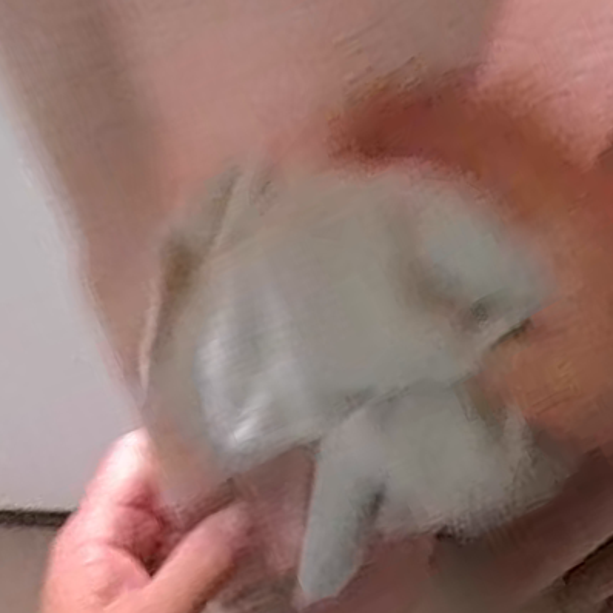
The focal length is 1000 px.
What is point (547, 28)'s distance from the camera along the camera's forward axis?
0.958 feet

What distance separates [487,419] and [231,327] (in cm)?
9.0

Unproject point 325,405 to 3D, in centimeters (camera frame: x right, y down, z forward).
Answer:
(0.5, 2.6, 26.3)

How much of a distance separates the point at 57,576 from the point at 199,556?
0.05 metres

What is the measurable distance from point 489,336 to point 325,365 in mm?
51

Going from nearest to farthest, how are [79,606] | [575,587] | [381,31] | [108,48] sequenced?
[108,48] < [381,31] < [79,606] < [575,587]

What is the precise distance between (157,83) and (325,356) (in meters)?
0.08

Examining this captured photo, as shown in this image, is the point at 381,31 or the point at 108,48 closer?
the point at 108,48

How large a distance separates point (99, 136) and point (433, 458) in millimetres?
144

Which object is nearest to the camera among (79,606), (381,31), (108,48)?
(108,48)

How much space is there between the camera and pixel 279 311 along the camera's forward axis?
25.3 centimetres

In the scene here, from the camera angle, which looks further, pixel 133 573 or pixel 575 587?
pixel 575 587

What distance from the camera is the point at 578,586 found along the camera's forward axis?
1.24m

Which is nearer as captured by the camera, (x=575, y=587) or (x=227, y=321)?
(x=227, y=321)

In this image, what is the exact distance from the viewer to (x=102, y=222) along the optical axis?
0.861ft

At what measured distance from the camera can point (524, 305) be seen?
27.6 cm

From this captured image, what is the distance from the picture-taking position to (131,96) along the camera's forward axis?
0.801ft

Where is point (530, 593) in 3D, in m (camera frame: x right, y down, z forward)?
(0.293, 0.375, 1.273)

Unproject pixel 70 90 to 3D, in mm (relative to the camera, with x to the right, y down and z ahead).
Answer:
(-53, -49, 233)

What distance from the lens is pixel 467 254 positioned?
269mm

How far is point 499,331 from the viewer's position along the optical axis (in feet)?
0.91

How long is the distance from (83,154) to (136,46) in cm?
2.9

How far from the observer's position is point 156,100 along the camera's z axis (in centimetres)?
25.0
